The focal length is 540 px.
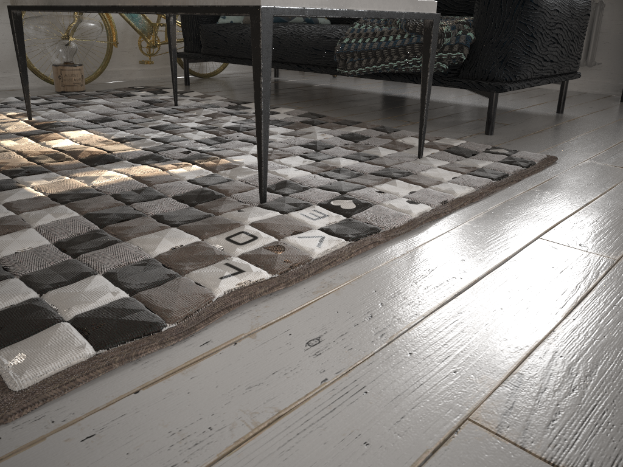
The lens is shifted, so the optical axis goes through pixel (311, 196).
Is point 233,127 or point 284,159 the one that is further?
point 233,127

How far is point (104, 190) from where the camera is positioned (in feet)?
4.44

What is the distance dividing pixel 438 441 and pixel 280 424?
18cm

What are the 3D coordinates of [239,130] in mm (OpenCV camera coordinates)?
(-283, -260, 2111)

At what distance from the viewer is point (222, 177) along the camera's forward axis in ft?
4.91

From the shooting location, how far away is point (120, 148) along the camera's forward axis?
1781 mm

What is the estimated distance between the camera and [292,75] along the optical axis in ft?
14.4

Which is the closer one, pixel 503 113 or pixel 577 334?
pixel 577 334

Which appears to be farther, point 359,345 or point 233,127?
point 233,127

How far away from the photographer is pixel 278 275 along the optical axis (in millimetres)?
928

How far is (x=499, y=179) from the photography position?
5.07 ft

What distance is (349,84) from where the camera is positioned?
387 cm

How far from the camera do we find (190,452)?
57cm

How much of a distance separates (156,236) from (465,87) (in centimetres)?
158

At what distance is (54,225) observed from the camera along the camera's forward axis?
3.64 ft

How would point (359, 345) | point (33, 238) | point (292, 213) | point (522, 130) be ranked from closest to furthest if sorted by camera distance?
1. point (359, 345)
2. point (33, 238)
3. point (292, 213)
4. point (522, 130)

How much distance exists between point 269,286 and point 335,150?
3.35 feet

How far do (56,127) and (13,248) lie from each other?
1228 millimetres

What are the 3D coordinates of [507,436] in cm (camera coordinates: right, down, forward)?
(22, 27, 61)

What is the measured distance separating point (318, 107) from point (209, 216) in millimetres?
1747

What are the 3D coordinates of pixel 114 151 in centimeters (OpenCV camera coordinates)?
(-64, -15, 174)

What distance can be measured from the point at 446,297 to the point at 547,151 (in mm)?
1288

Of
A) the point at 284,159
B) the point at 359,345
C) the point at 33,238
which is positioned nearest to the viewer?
the point at 359,345
